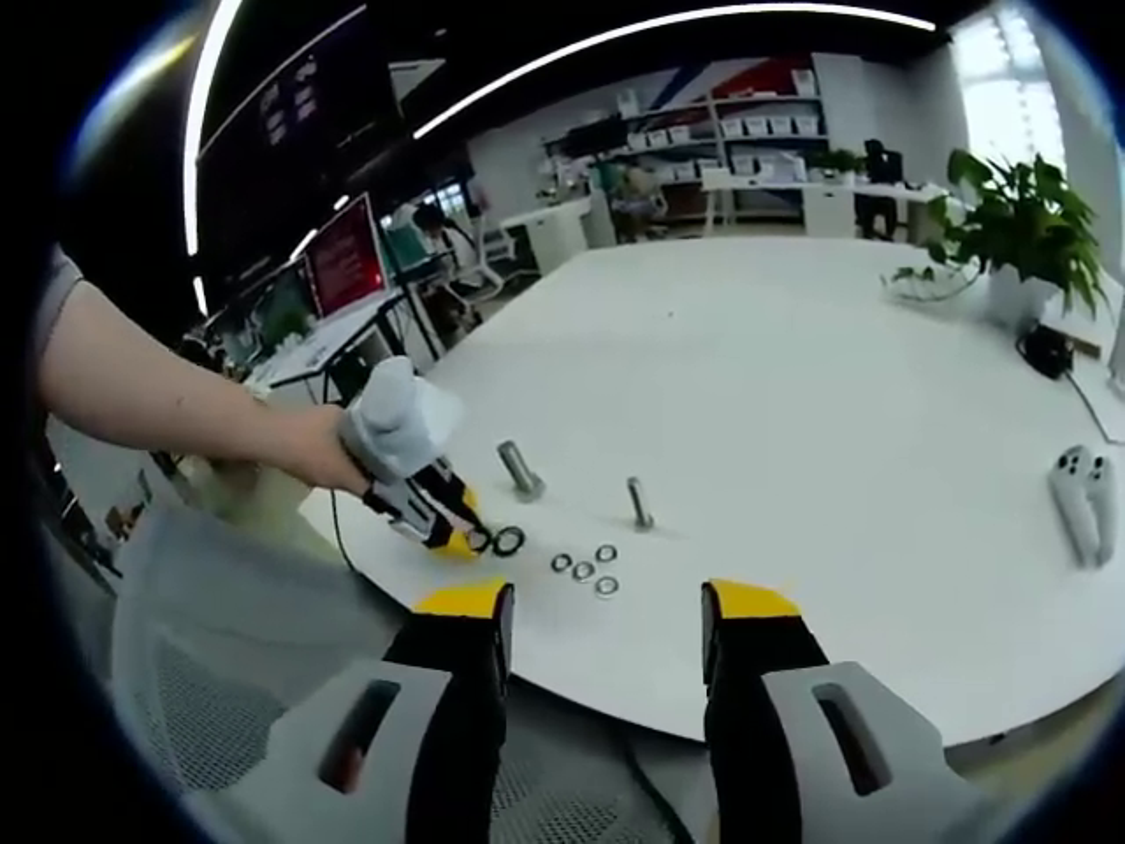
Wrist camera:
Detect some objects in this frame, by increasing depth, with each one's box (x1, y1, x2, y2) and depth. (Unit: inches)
- metal bolt: [628, 477, 654, 531], 12.2 in
- metal bolt: [497, 440, 545, 503], 14.7 in
- white office desk: [339, 237, 1125, 746], 16.7 in
- red computer monitor: [306, 195, 387, 316], 26.7 in
- white storage bin: [744, 116, 768, 137], 139.8 in

